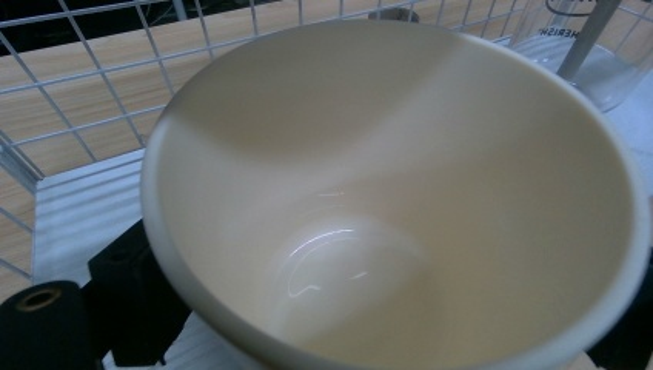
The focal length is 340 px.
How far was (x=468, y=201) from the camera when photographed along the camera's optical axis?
103 millimetres

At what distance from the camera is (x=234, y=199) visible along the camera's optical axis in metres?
0.10

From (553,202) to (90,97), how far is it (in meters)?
0.28

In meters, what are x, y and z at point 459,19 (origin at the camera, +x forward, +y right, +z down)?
(0.324, 0.130, -0.162)

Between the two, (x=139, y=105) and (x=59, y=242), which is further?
(x=139, y=105)

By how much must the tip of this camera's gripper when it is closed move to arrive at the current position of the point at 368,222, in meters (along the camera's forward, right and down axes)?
(0.017, 0.007, 0.007)

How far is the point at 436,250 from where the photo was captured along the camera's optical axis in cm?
11.6

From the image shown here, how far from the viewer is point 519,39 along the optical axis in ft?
0.61

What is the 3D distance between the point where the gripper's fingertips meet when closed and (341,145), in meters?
0.02

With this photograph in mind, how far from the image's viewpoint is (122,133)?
0.22 m

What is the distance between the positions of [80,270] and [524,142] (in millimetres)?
171

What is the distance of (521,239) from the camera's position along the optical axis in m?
0.09

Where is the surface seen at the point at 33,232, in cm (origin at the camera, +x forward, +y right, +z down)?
(15.3, -13.5, 2.2)

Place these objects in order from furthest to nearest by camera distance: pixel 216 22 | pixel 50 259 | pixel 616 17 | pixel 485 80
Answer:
1. pixel 216 22
2. pixel 616 17
3. pixel 50 259
4. pixel 485 80

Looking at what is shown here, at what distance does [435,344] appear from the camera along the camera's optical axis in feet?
0.33

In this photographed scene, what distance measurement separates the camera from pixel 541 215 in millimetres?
83

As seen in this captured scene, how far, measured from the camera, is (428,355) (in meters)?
0.10

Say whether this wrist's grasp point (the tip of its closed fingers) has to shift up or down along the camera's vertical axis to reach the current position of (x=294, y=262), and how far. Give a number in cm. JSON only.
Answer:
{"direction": "down", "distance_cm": 2.1}

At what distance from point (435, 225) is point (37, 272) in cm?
16.3

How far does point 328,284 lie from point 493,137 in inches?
2.77

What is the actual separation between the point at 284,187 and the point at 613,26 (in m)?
0.19

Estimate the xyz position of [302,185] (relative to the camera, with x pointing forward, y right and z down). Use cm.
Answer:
(11.7, -0.8, 0.0)

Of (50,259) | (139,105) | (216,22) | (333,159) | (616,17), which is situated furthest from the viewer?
(216,22)

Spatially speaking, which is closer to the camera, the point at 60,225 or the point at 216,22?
the point at 60,225

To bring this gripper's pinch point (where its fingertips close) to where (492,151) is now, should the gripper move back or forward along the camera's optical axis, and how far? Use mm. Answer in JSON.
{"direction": "back", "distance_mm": 18}

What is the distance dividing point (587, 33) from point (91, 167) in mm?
262

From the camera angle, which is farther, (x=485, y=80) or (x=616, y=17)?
(x=616, y=17)
